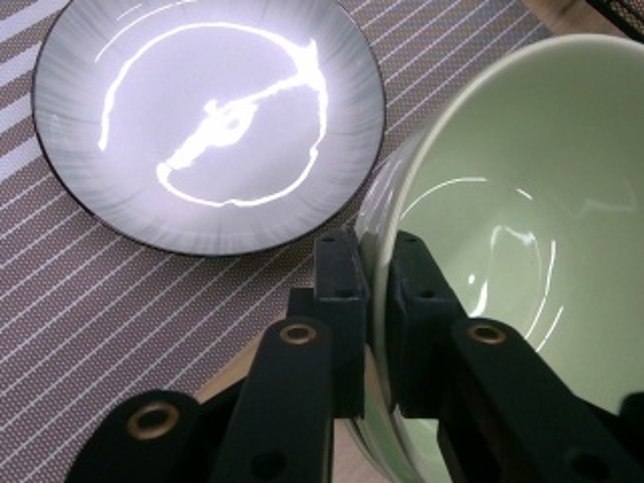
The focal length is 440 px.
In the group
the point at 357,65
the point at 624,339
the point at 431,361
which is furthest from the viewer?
the point at 357,65

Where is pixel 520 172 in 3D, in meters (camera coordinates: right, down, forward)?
(0.081, -0.028, 0.178)

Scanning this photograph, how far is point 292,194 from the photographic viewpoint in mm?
247

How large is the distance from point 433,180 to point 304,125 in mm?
110

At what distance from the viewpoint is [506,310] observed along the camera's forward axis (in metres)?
0.188

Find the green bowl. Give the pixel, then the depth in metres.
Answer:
(560, 232), 0.184 metres

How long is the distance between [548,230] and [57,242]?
0.785ft

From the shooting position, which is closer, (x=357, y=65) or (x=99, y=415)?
(x=99, y=415)

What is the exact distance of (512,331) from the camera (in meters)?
0.072

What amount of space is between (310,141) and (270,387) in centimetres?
21.2

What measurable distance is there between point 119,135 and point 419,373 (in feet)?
0.722

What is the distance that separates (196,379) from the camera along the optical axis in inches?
8.89

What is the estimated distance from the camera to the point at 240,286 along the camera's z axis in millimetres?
240

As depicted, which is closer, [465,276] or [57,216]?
[465,276]

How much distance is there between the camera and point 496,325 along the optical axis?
74mm

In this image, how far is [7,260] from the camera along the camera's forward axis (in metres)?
0.222

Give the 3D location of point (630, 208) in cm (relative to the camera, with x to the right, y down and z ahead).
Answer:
(11.9, -1.3, 16.7)

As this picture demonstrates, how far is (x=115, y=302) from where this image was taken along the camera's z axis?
22.7cm
